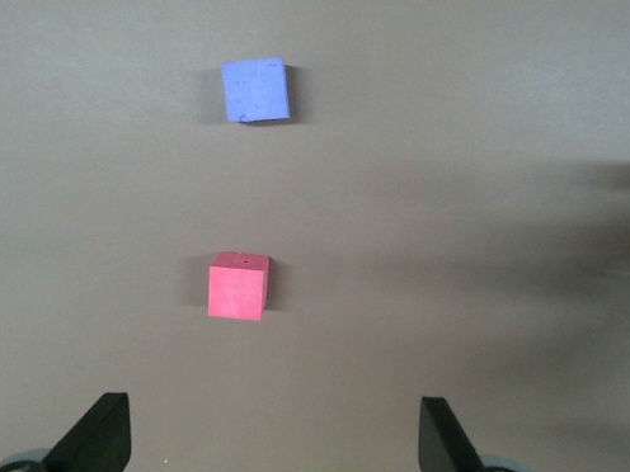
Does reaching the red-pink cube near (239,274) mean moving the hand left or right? Looks like left.
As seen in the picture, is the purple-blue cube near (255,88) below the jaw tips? No.
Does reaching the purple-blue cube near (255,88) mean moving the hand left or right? Looks like left.
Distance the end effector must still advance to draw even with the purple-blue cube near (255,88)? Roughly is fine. 35 cm in the pointing direction.
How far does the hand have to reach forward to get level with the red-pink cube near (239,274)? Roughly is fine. Looks like 38 cm.
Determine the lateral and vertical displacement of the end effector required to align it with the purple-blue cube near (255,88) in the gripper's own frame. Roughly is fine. Move the gripper 4 cm to the left and 18 cm up.
